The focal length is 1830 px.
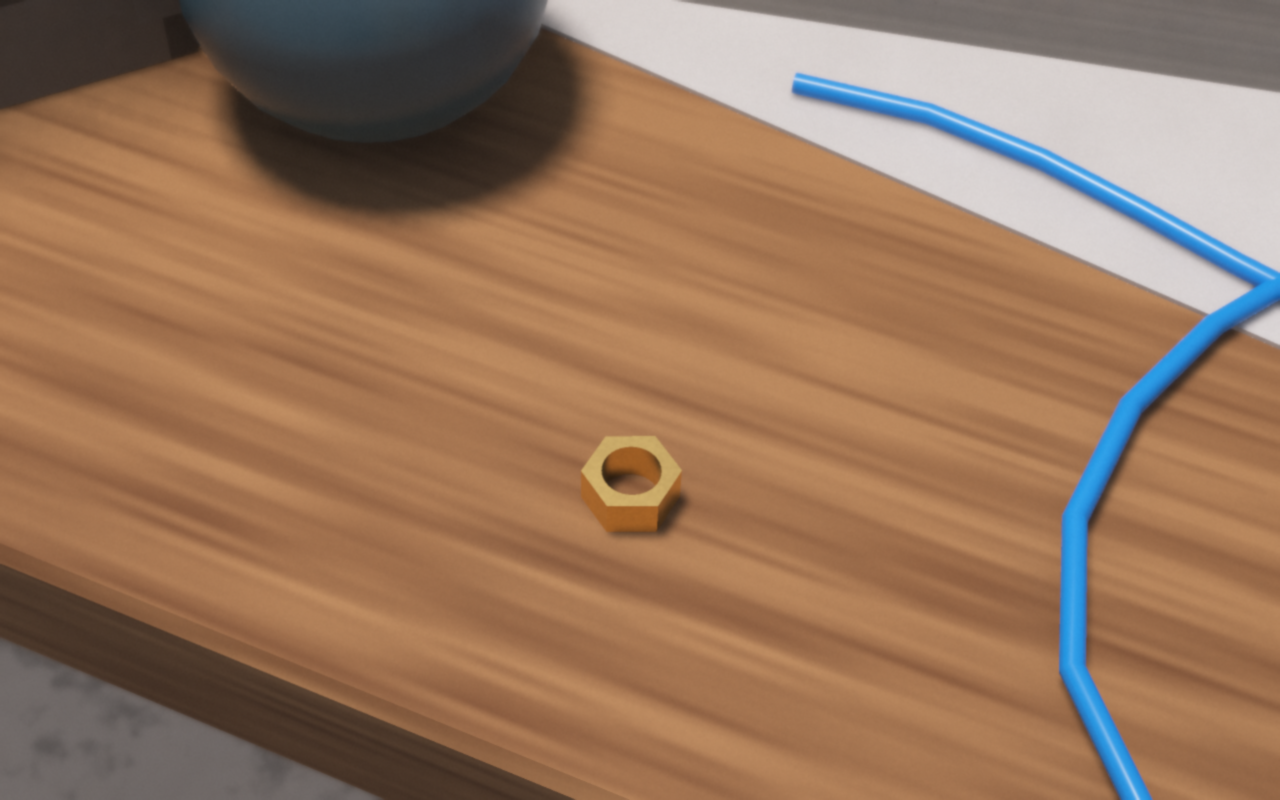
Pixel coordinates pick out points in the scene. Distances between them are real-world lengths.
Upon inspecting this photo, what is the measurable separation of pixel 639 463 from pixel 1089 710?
74 millimetres

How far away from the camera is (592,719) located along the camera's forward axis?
0.250 m

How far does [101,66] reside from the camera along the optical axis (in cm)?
32.7

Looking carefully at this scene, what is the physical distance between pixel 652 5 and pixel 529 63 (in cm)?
2.8

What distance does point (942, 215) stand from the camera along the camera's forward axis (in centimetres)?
31.4

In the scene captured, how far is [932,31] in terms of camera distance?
0.341m

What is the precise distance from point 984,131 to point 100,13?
156 mm

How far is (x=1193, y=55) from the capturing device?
0.333 metres

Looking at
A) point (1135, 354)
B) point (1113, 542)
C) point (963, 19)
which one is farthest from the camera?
point (963, 19)

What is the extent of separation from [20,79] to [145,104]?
0.021 m

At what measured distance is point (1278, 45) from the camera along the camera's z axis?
32.8cm

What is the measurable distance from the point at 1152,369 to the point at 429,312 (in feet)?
0.378

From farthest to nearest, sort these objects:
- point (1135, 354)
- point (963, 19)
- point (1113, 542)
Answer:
point (963, 19) → point (1135, 354) → point (1113, 542)

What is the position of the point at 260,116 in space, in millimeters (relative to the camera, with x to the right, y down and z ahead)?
(-67, -50, 325)

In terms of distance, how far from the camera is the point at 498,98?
33.0cm

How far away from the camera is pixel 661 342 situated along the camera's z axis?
294 millimetres

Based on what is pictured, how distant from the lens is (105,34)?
32.3 cm

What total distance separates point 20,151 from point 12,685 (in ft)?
2.680

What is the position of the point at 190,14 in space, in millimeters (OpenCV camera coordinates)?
(-72, -62, 294)

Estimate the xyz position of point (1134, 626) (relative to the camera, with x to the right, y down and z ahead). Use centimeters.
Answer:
(7.1, 3.2, 26.2)

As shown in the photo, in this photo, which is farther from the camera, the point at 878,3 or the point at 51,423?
the point at 878,3

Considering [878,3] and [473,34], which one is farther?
[878,3]
